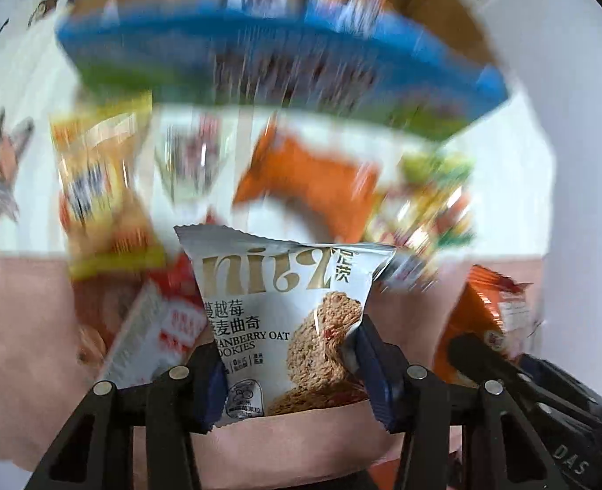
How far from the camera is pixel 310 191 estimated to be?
23.1cm

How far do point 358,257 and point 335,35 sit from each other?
15.1 cm

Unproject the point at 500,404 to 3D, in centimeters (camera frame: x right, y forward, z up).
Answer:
(5.9, 5.4, -4.6)

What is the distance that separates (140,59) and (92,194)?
0.118 metres

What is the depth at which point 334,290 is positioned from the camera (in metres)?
0.095

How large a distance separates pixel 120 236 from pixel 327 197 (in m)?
0.179

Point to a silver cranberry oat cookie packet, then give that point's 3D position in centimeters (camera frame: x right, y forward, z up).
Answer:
(280, 302), at (-0.7, 9.0, -1.9)

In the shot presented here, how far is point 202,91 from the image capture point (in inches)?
7.95

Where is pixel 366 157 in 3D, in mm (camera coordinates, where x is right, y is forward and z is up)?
(64, 255, 86)

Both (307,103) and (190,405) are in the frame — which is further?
(307,103)

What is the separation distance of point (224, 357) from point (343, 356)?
44 millimetres

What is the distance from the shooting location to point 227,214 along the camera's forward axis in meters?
0.216

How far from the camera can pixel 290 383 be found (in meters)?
0.092

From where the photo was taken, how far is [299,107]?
0.780ft

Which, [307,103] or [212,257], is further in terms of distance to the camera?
[307,103]

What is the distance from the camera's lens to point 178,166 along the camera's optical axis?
207 mm

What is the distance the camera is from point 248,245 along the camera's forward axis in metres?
0.089

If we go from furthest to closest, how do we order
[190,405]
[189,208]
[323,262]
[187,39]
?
[189,208] > [187,39] > [323,262] > [190,405]
